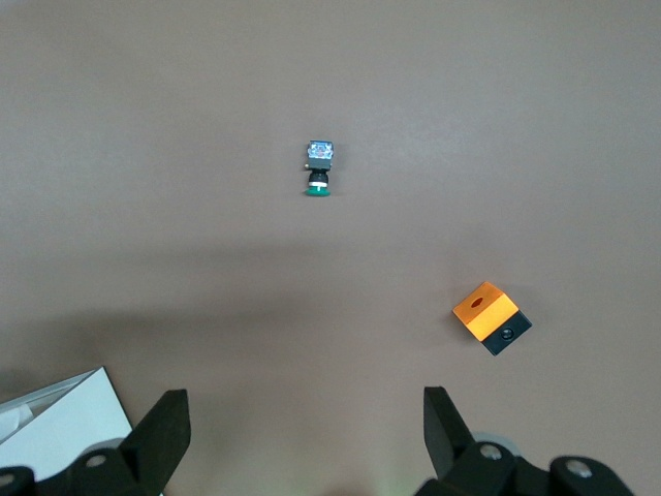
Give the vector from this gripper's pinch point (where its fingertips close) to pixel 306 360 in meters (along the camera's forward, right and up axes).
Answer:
(0.500, -0.034, -0.124)

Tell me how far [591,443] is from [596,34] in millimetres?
650

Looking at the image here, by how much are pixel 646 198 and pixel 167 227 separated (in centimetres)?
73.9

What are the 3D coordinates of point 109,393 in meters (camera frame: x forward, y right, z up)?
(0.661, -0.372, -0.240)

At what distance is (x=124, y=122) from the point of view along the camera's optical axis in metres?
0.606

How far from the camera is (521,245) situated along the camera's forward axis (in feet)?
2.034

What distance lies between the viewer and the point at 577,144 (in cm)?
59.1

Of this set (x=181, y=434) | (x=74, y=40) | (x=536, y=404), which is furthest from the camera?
(x=536, y=404)

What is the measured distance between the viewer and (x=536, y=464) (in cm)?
68.5

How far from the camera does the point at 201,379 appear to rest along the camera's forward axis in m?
0.674

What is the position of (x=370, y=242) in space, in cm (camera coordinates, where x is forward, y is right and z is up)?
(62.7, 5.8, 1.1)

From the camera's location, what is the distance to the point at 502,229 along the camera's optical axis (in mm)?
617

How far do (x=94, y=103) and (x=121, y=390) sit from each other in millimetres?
470

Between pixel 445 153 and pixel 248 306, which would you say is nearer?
pixel 445 153

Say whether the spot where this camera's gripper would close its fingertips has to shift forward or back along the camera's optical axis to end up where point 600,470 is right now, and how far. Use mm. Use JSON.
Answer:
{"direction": "back", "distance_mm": 71}

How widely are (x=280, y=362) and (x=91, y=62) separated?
1.793 feet

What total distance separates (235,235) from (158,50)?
0.295 metres

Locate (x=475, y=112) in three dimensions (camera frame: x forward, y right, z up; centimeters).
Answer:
(58.8, 21.1, 20.3)

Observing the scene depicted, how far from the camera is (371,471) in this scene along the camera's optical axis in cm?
69.8

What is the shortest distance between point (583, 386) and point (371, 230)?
44.0 cm

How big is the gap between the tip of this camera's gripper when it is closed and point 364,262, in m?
0.475

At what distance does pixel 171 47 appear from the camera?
0.584m

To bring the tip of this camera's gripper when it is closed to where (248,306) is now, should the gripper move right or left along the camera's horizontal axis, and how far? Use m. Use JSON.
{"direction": "left", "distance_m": 0.127}

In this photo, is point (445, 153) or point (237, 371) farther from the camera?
point (237, 371)

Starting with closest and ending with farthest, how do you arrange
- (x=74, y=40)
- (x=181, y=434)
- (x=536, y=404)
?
1. (x=181, y=434)
2. (x=74, y=40)
3. (x=536, y=404)

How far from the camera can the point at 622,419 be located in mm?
665
